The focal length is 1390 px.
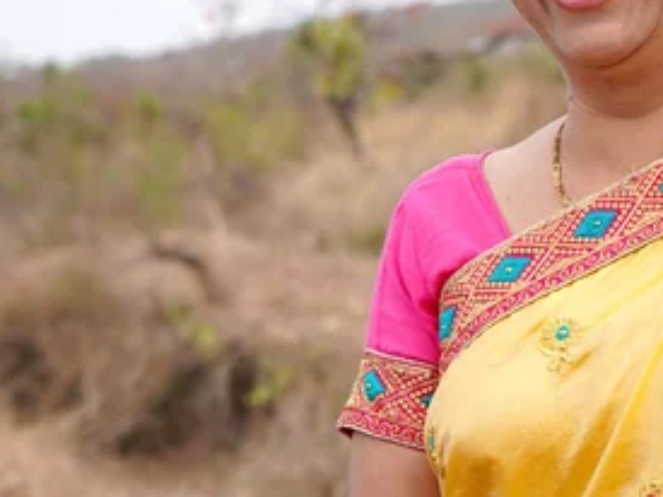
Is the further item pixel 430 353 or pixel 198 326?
pixel 198 326

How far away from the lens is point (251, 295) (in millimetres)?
8921

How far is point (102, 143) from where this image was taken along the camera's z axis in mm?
14466

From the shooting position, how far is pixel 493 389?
1618mm

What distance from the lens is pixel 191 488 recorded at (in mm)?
7432

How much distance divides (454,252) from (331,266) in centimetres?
839

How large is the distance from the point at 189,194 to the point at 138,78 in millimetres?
15833

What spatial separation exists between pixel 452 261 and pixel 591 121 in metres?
0.26

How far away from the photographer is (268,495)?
6.14 meters

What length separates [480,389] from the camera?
162cm

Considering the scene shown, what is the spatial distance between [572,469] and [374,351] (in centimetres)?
32

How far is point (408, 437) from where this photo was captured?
1.72 meters

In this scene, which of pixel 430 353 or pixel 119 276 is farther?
pixel 119 276

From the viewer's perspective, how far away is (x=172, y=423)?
8.33 meters

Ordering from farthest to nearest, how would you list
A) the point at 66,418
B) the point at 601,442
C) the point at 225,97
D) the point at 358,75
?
the point at 225,97
the point at 358,75
the point at 66,418
the point at 601,442

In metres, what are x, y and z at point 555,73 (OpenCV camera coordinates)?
(2.62, -2.04, 16.06)

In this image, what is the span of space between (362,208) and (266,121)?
412cm

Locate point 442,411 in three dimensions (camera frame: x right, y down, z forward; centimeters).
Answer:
(13, 19, 165)

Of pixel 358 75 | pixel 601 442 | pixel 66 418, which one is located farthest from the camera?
pixel 358 75

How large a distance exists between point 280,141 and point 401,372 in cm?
1424

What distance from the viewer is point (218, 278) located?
351 inches

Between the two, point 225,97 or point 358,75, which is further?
point 225,97

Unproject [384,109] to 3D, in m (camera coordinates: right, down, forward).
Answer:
(0.71, -1.85, 18.51)
